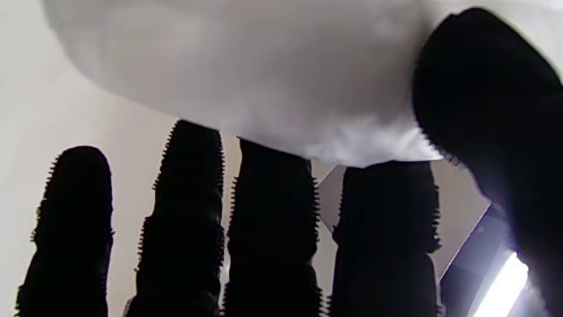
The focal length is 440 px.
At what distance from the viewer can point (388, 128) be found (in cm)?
10.6

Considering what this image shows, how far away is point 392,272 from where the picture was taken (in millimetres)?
98

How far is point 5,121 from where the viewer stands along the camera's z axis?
0.542 m

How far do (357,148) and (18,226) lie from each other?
1.939 feet

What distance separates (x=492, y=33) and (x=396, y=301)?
0.187 ft

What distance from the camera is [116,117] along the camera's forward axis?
0.611m

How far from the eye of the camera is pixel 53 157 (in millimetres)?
579

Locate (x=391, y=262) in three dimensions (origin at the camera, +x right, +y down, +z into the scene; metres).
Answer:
(0.024, 0.022, 0.100)

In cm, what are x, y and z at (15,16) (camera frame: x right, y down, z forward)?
(-32.9, -17.5, 52.5)

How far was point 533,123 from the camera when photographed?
0.067m

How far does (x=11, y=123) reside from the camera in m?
0.545

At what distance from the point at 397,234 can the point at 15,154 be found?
0.582 meters

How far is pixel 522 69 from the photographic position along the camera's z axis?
7.8 centimetres

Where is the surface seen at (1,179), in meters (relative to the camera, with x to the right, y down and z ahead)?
(-0.355, 0.026, 0.550)

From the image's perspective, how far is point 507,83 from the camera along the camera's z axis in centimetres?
7.6
